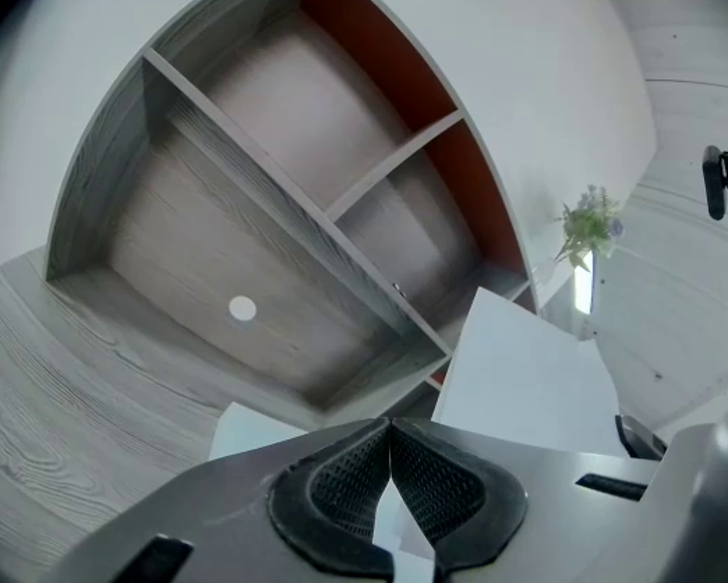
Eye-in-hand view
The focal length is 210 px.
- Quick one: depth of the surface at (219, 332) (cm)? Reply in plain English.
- Looks like 37.7 centimeters.
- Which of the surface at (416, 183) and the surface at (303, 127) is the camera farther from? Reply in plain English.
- The surface at (416, 183), I'd say.
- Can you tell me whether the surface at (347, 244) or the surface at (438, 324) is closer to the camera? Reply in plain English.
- Closer: the surface at (347, 244)
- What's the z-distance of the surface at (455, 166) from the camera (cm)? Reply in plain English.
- It's roughly 29.8 centimeters from the lens.
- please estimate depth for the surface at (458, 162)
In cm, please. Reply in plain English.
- 28.3 centimeters.
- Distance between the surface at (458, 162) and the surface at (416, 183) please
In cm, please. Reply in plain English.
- About 8.7 centimeters apart.
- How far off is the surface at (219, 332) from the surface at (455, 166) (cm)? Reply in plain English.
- About 51.8 centimeters, straight-line.
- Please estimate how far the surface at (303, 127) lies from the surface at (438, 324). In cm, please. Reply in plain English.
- Close to 43.3 centimeters.
